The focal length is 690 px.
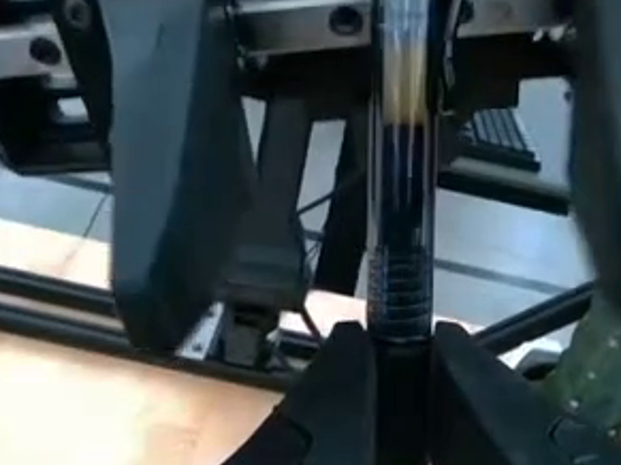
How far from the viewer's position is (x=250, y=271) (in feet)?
1.956

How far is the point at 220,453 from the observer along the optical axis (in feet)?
1.936

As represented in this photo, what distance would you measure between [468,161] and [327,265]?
285 mm

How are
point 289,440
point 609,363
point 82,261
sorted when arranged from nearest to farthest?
point 289,440
point 609,363
point 82,261

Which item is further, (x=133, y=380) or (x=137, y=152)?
(x=133, y=380)

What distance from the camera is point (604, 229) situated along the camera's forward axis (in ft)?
0.251

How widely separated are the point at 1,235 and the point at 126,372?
258 millimetres

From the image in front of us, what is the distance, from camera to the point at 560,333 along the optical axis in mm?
591

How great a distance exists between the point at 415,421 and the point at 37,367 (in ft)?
1.981

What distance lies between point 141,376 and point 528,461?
0.623 meters

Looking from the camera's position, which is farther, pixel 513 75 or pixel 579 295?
pixel 579 295

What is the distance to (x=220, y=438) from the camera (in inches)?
23.77

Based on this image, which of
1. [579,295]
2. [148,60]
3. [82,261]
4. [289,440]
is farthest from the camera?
[82,261]

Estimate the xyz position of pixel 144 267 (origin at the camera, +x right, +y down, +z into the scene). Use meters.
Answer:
(-0.018, 0.004, 0.075)

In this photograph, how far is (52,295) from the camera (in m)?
0.702

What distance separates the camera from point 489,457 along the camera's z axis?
0.223ft

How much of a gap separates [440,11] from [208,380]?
23.62 inches

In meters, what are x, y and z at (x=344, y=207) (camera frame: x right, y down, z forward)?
(0.049, -0.035, 0.988)

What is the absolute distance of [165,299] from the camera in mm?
75

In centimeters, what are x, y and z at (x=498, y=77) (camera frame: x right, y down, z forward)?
(3.6, -3.0, 13.1)

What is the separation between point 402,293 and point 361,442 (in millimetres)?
33

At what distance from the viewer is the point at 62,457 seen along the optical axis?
21.95 inches

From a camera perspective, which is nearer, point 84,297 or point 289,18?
point 289,18
